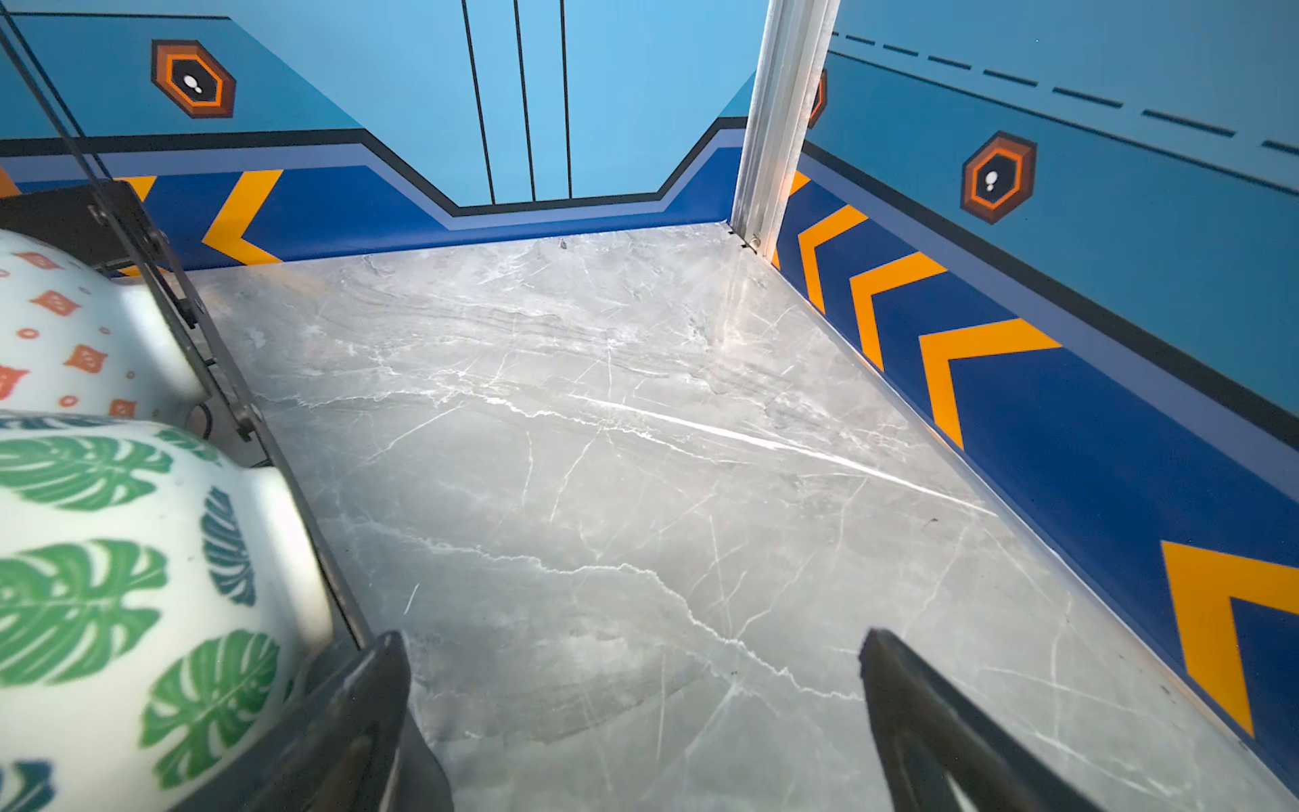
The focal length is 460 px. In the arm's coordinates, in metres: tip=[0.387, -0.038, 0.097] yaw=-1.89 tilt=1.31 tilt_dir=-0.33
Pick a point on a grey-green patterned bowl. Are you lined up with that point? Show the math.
Grey-green patterned bowl: pixel (164, 604)
Where the gripper would land, going straight down: (627, 765)
Offset right in the picture ≈ -0.092 m
Offset up in the picture ≈ 0.002 m
Picture right, in the arm's axes = (cos(yaw), sin(yaw)) = (cos(-1.89), sin(-1.89)) = (-0.314, -0.949)
Picture up, in the arm's axes = (-sin(yaw), cos(yaw)) = (0.949, -0.314)
Move = offset right × picture right + offset up × picture up = -0.092 × (-0.314, -0.949) + 0.002 × (0.949, -0.314) = (0.031, 0.087) m
New position = tip + move = (0.387, -0.038) + (0.031, 0.087) = (0.418, 0.049) m
Length of the move = √(0.031² + 0.087²) = 0.092 m
Lined up (within 0.02 m)? 0.092 ≥ 0.02, so no
